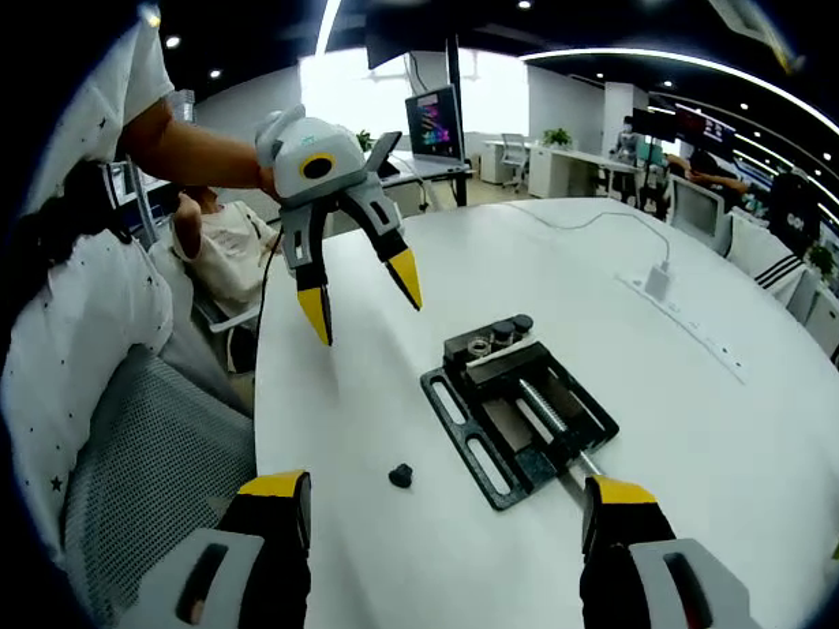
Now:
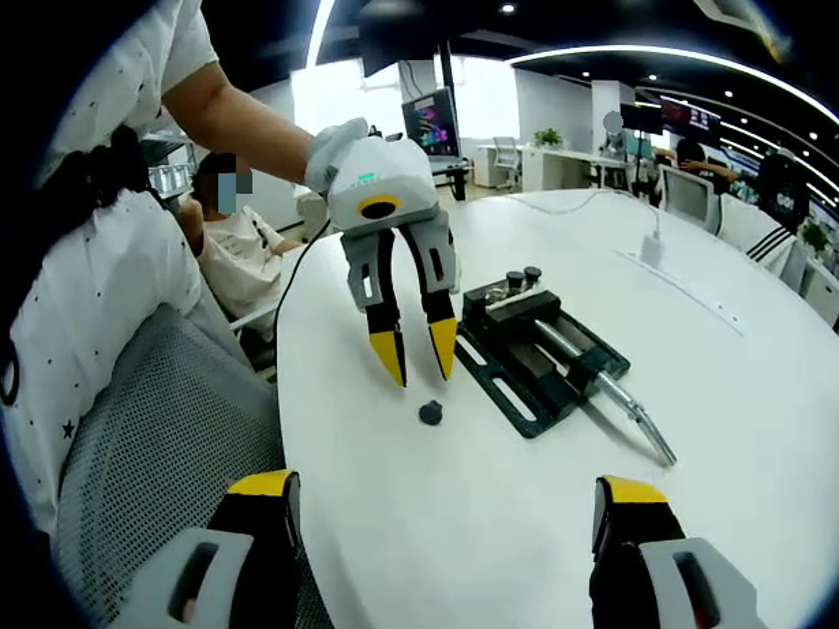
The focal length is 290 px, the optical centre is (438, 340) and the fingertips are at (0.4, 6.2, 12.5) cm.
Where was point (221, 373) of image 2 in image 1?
[197, 412]
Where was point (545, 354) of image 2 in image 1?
[526, 416]
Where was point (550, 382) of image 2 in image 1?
[527, 457]
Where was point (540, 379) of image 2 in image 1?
[517, 453]
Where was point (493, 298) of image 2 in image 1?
[476, 351]
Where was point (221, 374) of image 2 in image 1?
[197, 413]
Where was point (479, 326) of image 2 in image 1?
[459, 379]
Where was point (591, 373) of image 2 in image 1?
[572, 452]
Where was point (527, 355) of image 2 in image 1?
[507, 419]
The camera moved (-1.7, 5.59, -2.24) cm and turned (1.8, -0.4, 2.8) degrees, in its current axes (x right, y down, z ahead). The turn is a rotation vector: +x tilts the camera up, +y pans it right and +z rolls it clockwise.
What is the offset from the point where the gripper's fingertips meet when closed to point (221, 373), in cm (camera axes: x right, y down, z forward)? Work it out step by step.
Same point in image 1: (197, 412)
Lens distortion: too large to triangulate
Depth ≈ 22.3 cm
Right of the camera ≈ -21.0 cm
Down from the camera ≈ 3.2 cm
Offset = (right, down, depth) − fingertips = (-21.0, 3.2, 22.3) − (0.4, 6.2, 12.5) = (-21.4, -3.0, 9.8) cm
Would the fingertips close on that exact spot? no
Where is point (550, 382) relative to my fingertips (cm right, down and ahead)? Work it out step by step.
Same point in image 1: (527, 457)
Lens distortion: too large to triangulate
Depth ≈ 21.8 cm
Right of the camera ≈ 9.0 cm
Down from the camera ≈ 3.4 cm
Offset = (right, down, depth) − fingertips = (9.0, 3.4, 21.8) − (0.4, 6.2, 12.5) = (8.6, -2.8, 9.3) cm
Would the fingertips close on that exact spot? no
